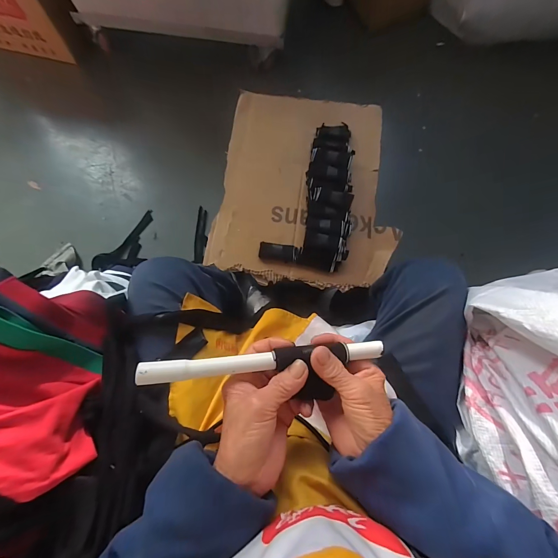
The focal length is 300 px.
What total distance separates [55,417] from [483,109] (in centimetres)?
199.0

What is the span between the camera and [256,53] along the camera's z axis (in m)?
1.114

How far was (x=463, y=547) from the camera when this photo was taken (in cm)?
22.2

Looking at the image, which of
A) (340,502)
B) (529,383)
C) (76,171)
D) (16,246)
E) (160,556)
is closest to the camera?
(160,556)

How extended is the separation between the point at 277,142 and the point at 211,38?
780 millimetres

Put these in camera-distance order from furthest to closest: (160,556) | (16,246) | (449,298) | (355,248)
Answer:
1. (16,246)
2. (355,248)
3. (449,298)
4. (160,556)

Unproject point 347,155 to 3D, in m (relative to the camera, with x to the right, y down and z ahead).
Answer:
(0.139, -0.249, 0.598)

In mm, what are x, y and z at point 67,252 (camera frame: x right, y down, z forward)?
(-663, -83, 930)

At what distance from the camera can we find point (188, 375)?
0.258 metres

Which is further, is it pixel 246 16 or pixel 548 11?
pixel 548 11

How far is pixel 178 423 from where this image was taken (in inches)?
14.65

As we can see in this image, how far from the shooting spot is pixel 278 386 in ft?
0.843

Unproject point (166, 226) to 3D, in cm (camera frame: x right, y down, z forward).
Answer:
(-37.4, -17.3, 98.7)

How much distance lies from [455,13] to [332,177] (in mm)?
1172

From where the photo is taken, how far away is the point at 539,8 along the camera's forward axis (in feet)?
3.753

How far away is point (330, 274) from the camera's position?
1.900 ft

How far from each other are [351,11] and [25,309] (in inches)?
63.28

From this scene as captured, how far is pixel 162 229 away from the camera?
38.80 inches

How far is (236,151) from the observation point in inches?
25.68

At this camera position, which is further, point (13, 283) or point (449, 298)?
point (449, 298)

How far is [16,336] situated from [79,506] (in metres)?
0.208

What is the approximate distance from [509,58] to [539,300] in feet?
5.199
